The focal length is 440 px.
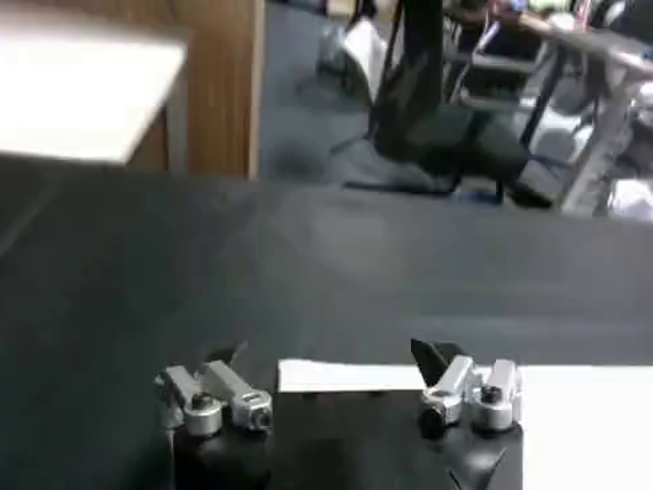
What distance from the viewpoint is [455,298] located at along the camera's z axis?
343 millimetres

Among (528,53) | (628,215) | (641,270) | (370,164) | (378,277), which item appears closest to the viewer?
(378,277)

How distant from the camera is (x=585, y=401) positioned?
27.4 cm

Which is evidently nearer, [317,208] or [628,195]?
[317,208]

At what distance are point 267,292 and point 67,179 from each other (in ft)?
0.73

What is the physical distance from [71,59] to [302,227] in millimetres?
541

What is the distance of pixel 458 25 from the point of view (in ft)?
6.69

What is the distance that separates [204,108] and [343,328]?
80.8 cm

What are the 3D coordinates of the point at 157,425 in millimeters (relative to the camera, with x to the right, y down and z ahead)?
(-88, 94, 224)

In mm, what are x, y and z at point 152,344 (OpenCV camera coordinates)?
(-106, 60, 263)

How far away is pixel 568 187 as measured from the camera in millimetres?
1751

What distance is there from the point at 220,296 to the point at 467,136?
131.2 centimetres

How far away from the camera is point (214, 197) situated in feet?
1.31

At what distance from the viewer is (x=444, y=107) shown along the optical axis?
4.723 feet

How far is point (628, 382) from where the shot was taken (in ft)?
0.96

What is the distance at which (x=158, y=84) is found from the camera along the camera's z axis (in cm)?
63.4

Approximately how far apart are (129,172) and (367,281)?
248mm

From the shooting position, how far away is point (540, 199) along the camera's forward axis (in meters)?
2.34

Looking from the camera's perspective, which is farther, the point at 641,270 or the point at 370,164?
the point at 370,164

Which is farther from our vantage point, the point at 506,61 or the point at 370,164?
the point at 506,61

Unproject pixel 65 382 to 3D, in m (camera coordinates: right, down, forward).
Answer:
(-0.142, 0.075, 0.233)

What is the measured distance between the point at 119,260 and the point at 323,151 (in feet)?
7.34

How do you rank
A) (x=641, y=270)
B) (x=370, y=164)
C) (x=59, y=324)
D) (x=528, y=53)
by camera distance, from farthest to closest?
(x=528, y=53) → (x=370, y=164) → (x=641, y=270) → (x=59, y=324)
